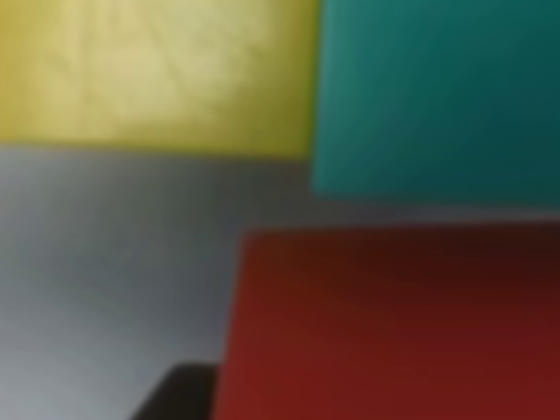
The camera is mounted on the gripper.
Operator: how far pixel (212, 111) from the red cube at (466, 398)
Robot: 3.1 cm
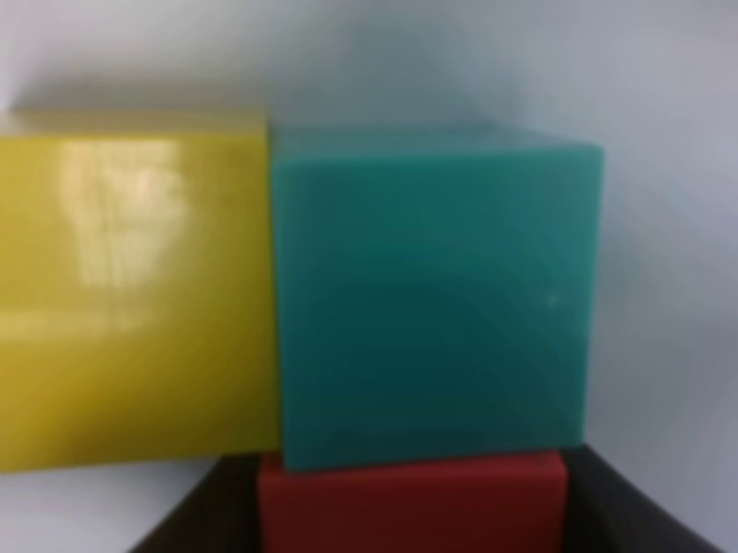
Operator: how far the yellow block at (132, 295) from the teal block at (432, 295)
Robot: 3.8 cm
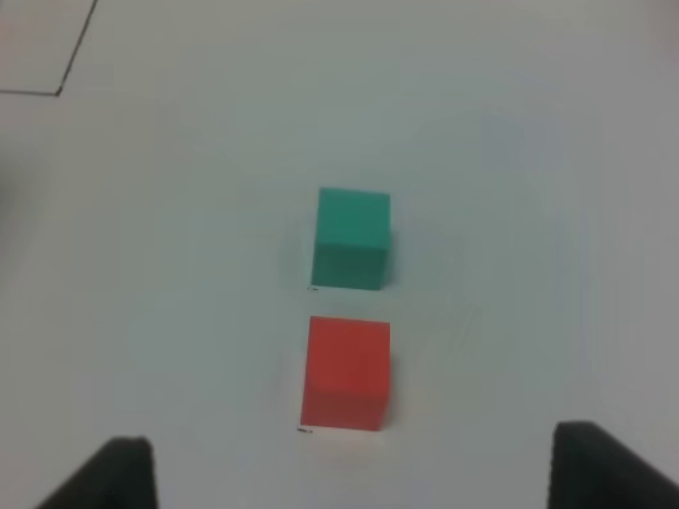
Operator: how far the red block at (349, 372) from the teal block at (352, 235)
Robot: 8.4 cm
